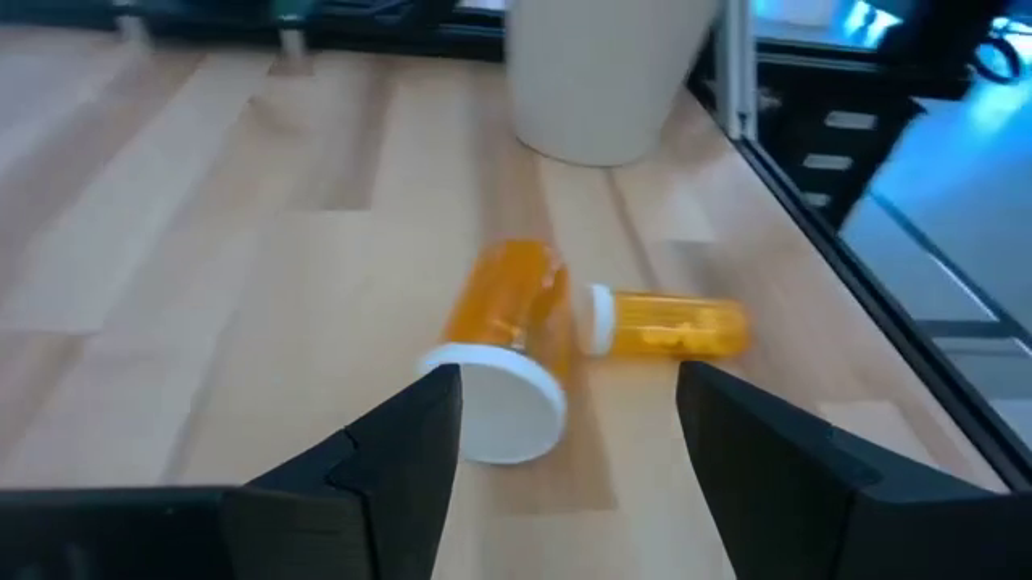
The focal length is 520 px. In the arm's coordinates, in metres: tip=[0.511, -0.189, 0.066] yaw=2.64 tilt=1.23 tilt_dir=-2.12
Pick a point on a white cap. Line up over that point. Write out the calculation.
White cap: pixel (513, 400)
Going straight down, the gripper lands at: (527, 530)
Offset right in the picture ~ -0.008 m
Offset up in the picture ~ 0.022 m
Picture right, in the arm's axes = (cos(yaw), sin(yaw)) = (cos(2.64), sin(2.64)) = (-0.877, 0.481)
Picture up, in the arm's axes = (-sin(yaw), cos(yaw)) = (-0.481, -0.877)
Move = offset right * picture right + offset up * picture up = -0.008 * (-0.877, 0.481) + 0.022 * (-0.481, -0.877) = (-0.004, -0.023) m
Goal = tip + move = (0.511, -0.189) + (-0.004, -0.023) = (0.507, -0.212) m
Length of the move = sqrt((-0.004)**2 + (-0.023)**2) = 0.023 m
Already lined up (within 0.02 m)? 0.023 >= 0.02, so no
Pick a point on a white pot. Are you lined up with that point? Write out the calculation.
White pot: pixel (600, 53)
Going straight down, the gripper lands at: (527, 530)
Offset right in the picture ~ 0.027 m
Offset up in the picture ~ 0.210 m
Picture right, in the arm's axes = (cos(yaw), sin(yaw)) = (cos(2.64), sin(2.64)) = (-0.877, 0.481)
Picture up, in the arm's axes = (-sin(yaw), cos(yaw)) = (-0.481, -0.877)
Move = offset right * picture right + offset up * picture up = 0.027 * (-0.877, 0.481) + 0.210 * (-0.481, -0.877) = (-0.125, -0.171) m
Goal = tip + move = (0.511, -0.189) + (-0.125, -0.171) = (0.386, -0.360) m
Length of the move = sqrt((-0.125)**2 + (-0.171)**2) = 0.212 m
Lined up (within 0.02 m)? 0.212 >= 0.02, so no
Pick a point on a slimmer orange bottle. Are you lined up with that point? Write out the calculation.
Slimmer orange bottle: pixel (632, 323)
Going straight down, the gripper lands at: (527, 530)
Offset right in the picture ~ 0.037 m
Offset up in the picture ~ 0.070 m
Picture right, in the arm's axes = (cos(yaw), sin(yaw)) = (cos(2.64), sin(2.64)) = (-0.877, 0.481)
Picture up, in the arm's axes = (-sin(yaw), cos(yaw)) = (-0.481, -0.877)
Move = offset right * picture right + offset up * picture up = 0.037 * (-0.877, 0.481) + 0.070 * (-0.481, -0.877) = (-0.066, -0.044) m
Goal = tip + move = (0.511, -0.189) + (-0.066, -0.044) = (0.445, -0.233) m
Length of the move = sqrt((-0.066)**2 + (-0.044)**2) = 0.079 m
Lined up (within 0.02 m)? 0.079 >= 0.02, so no
